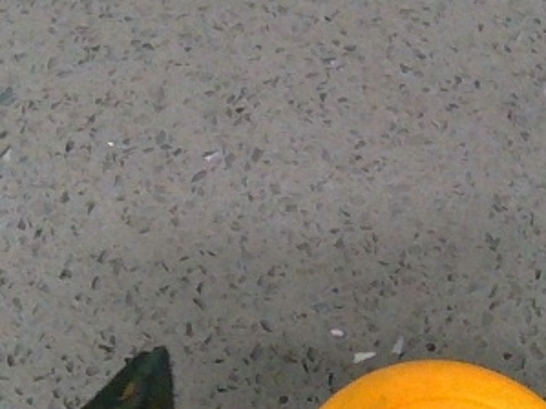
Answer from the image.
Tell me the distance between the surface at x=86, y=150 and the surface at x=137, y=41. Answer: 3.7cm.
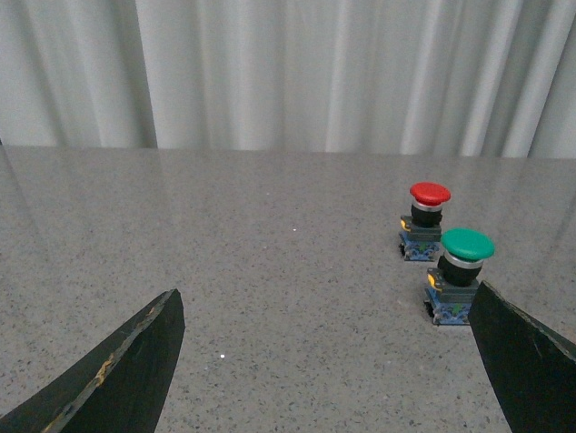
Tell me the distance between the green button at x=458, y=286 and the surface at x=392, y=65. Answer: 48.3cm.
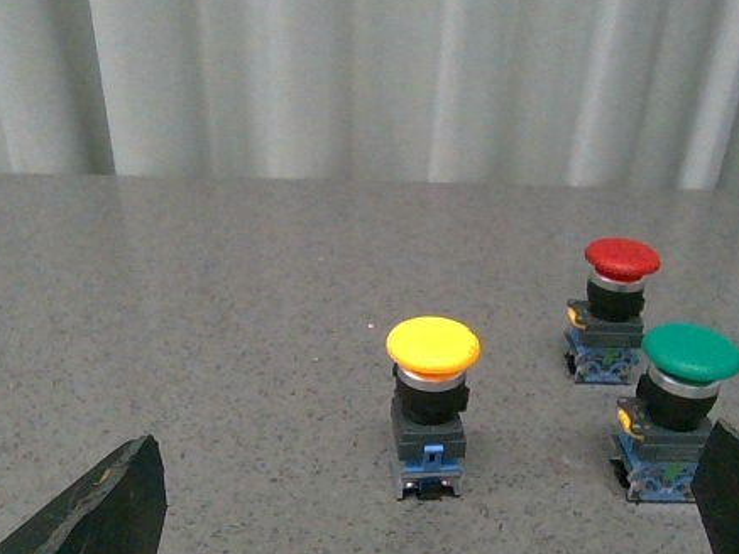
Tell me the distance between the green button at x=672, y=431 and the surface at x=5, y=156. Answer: 69.4cm.
